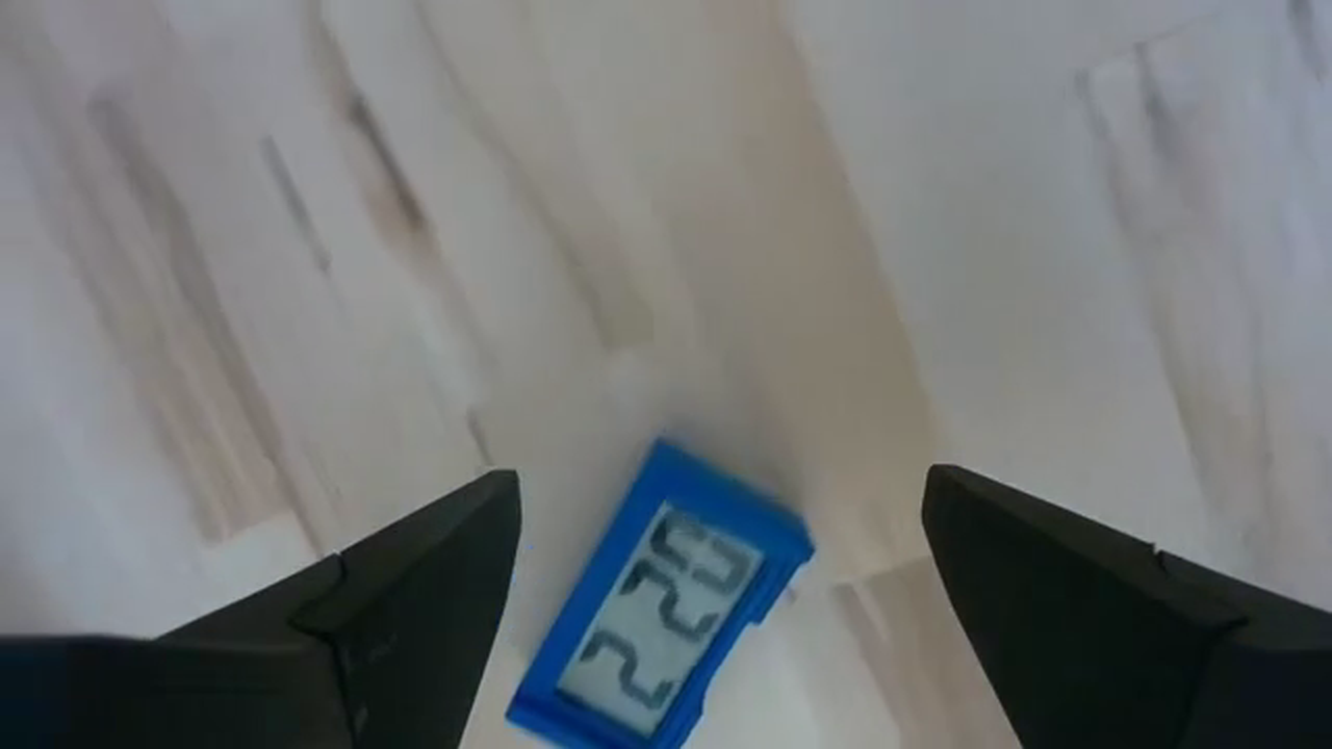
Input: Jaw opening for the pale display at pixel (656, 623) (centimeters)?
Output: 2.2 cm
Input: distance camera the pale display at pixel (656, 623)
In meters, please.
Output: 0.132 m
